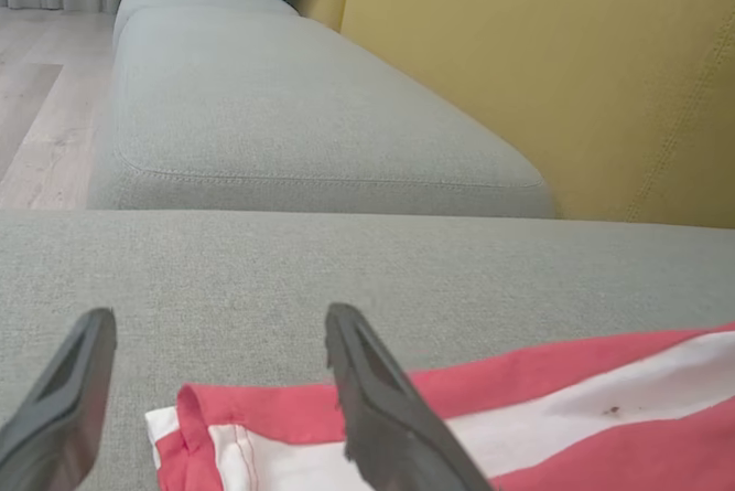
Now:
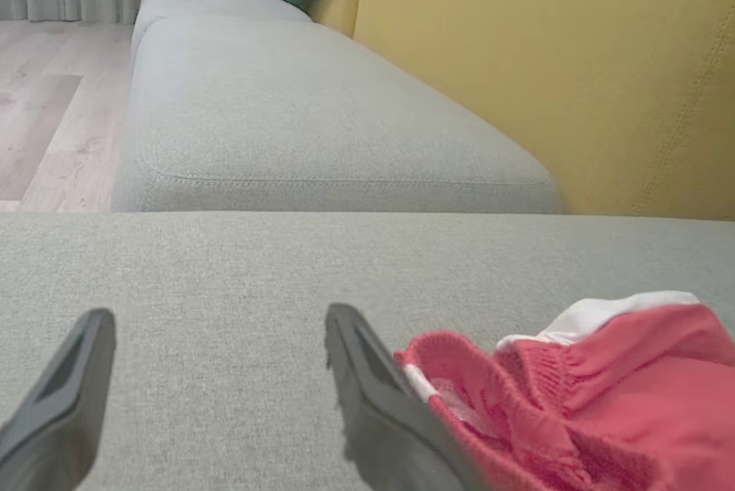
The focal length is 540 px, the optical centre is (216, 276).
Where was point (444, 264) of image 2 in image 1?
[442, 273]
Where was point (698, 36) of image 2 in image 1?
[699, 37]
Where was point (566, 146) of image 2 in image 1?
[559, 147]
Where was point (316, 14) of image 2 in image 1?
[303, 8]
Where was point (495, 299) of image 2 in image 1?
[498, 314]
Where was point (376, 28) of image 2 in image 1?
[364, 22]
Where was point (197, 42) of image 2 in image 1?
[181, 32]
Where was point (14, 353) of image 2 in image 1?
out of view
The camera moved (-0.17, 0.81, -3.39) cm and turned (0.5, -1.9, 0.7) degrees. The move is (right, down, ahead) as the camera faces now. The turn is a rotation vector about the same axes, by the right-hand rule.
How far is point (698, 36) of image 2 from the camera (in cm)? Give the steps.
Match in image 1: (699, 37)
Lens distortion: too large to triangulate
Estimated depth ≈ 54.4 cm
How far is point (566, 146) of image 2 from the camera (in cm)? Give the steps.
Match in image 1: (559, 147)
Lens distortion: small
Without the rotation = (559, 147) rotated by (-0.5, 1.9, -0.7) degrees = (582, 145)
Disparity in x = 582 − 566 = 16 px
Pixels from centre = 582 − 216 = 366 px
Depth = (focal length × move right − pixels from centre × move ahead) ÷ disparity = (540 × (-0.17) − 366 × (-3.39)) ÷ 16 = (-91.8 − (-1240.74)) ÷ 16 = 1148.94 ÷ 16 = 71.8 cm
